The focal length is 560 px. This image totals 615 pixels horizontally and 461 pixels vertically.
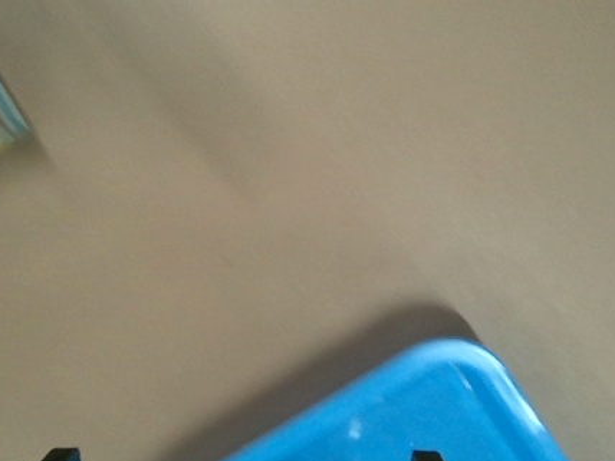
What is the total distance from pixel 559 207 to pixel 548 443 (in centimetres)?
13.1

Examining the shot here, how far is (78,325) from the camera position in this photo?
0.324m

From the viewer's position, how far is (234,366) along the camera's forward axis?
1.089 ft

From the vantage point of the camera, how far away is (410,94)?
11.72 inches

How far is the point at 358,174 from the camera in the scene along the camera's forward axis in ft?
1.006

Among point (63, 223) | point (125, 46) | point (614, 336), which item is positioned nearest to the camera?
point (125, 46)

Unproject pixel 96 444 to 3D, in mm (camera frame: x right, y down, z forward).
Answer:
(-136, 138, 343)

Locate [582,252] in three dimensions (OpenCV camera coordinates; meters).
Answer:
(0.154, 0.012, 0.318)

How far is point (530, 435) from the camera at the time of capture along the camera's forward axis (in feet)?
1.010

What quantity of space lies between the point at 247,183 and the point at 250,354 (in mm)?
103

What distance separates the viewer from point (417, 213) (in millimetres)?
312

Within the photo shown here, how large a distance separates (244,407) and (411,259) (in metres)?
0.137

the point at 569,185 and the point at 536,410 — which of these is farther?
the point at 536,410

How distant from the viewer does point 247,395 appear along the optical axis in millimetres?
337

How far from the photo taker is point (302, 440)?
12.14 inches

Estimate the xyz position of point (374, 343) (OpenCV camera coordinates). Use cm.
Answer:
(4.0, 6.8, 33.0)

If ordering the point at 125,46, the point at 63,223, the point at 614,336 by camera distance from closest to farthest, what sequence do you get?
the point at 125,46 < the point at 63,223 < the point at 614,336

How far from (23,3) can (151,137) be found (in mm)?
91

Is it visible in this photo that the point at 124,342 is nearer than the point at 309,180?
No

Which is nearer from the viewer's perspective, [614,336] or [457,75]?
[457,75]

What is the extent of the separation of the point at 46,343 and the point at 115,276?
64 mm

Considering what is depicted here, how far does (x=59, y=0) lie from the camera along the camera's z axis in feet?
0.932

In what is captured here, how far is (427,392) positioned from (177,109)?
219 millimetres
